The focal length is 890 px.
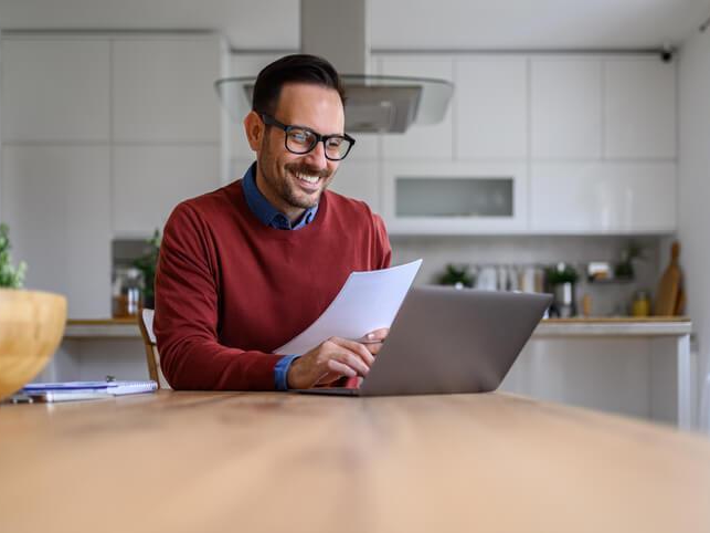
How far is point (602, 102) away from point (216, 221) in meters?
4.45

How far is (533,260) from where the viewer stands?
6.03 metres

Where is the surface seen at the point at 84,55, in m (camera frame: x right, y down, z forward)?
(-1.67, -1.30, 5.51)

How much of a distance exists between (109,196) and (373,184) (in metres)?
1.64

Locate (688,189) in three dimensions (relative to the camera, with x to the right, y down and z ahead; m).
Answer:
(2.07, -0.48, 5.50)

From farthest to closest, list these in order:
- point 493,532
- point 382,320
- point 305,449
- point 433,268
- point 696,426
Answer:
point 433,268
point 696,426
point 382,320
point 305,449
point 493,532

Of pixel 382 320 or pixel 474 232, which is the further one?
pixel 474 232

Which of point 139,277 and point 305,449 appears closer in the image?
point 305,449

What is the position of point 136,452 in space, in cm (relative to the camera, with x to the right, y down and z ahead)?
(-11, 9, 44)

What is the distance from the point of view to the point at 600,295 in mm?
6039

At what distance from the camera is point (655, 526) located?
26 centimetres

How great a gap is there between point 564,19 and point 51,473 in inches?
206

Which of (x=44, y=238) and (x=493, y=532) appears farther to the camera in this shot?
(x=44, y=238)

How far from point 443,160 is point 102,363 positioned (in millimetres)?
2643

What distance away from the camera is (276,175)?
6.09ft

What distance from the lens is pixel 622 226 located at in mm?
5676

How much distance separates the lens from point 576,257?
6033 mm

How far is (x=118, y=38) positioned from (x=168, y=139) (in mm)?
698

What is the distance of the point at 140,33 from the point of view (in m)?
5.52

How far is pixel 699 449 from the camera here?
1.43ft

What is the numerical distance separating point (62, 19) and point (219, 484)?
17.9 ft

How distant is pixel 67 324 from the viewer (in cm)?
389

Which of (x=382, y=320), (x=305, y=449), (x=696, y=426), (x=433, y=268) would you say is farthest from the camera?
(x=433, y=268)
